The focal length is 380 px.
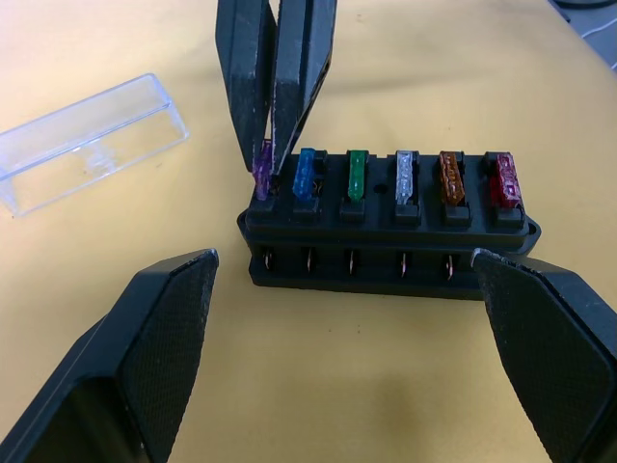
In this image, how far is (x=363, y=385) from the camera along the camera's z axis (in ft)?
0.393

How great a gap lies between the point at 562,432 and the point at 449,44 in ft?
0.736

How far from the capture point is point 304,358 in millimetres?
128

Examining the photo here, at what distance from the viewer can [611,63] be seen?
20.4 centimetres

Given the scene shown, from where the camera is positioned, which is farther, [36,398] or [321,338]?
[321,338]

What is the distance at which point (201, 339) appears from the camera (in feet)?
0.297

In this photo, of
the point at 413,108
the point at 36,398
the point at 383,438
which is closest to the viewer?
the point at 36,398

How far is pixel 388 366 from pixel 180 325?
7.3 centimetres

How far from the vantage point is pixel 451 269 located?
12.8 cm

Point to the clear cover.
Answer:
[90,140]

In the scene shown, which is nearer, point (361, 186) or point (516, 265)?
point (516, 265)

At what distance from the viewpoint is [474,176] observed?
0.429ft

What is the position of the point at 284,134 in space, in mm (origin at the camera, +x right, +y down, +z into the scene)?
(-8, -30, 118)

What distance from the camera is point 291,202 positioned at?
129 millimetres

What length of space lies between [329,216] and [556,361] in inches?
2.97

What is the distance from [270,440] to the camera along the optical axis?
112 millimetres

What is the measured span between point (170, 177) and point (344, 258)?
0.349ft

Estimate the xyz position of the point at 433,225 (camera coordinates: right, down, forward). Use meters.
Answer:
(0.040, -0.002, 0.121)
